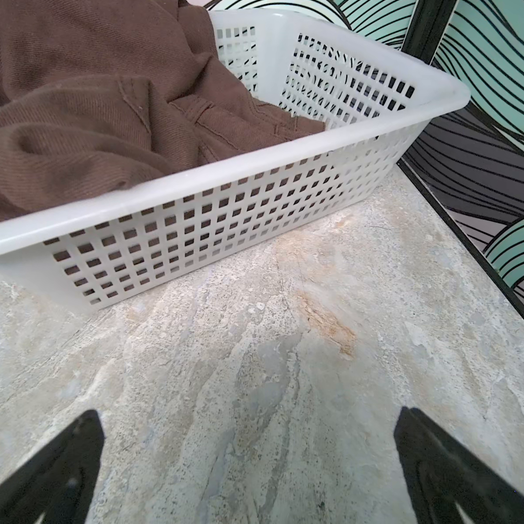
Q1. Should the jaws be shifted right to match up with the crumpled brown garment seen at (88, 114)? True or false?
A1. False

Q2. Determine the axial distance between the fingertips and the crumpled brown garment seen at (88, 114). Tell me briefly.
A2. 11.0cm or so.

Q3. Based on the hand-eye camera, up or down to aim at the crumpled brown garment seen at (88, 114)? Tell me briefly.
A3. Direction: up.

